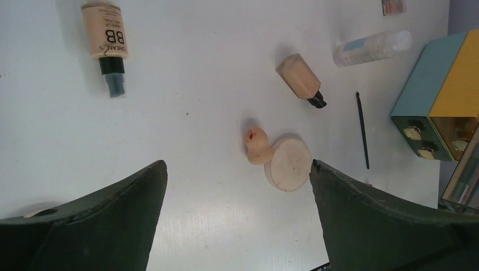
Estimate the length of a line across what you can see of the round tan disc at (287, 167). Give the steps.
Physical size ≈ 8.5 cm
Endpoints: (279, 188), (299, 140)
Size in the image = √((299 - 279)² + (188 - 140)²) = 52 px
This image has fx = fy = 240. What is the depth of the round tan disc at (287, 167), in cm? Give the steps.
Distance = focal length · physical size / size in the image = 240 · 8.5 / 52 = 39.2 cm
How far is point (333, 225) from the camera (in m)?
0.11
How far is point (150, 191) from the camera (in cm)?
12.1
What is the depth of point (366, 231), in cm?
8.2
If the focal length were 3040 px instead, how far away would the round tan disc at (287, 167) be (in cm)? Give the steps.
Distance = focal length · physical size / size in the image = 3040 · 8.5 / 52 = 496.9 cm
